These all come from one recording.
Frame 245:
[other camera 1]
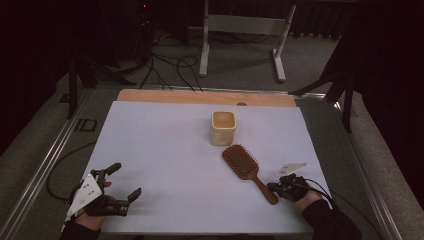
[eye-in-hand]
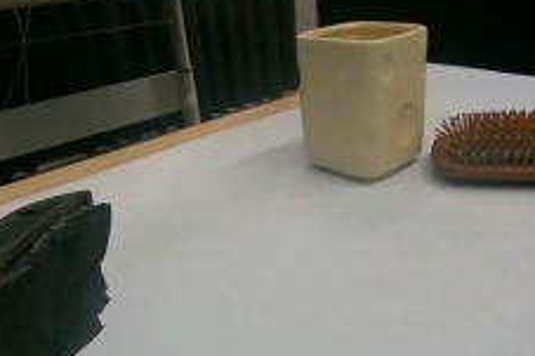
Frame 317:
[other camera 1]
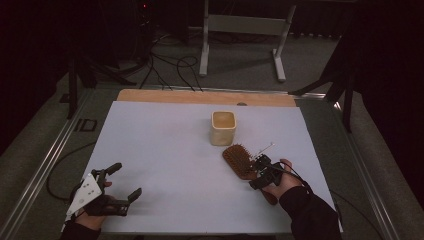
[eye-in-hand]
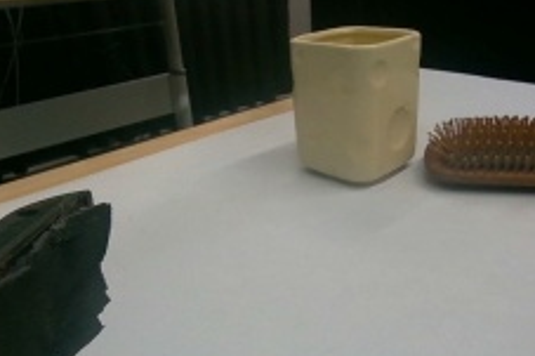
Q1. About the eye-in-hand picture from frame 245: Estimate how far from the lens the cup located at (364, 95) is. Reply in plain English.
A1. 370 millimetres from the camera.

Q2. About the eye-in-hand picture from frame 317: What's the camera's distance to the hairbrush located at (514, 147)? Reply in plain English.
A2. Roughly 378 millimetres from the viewpoint.

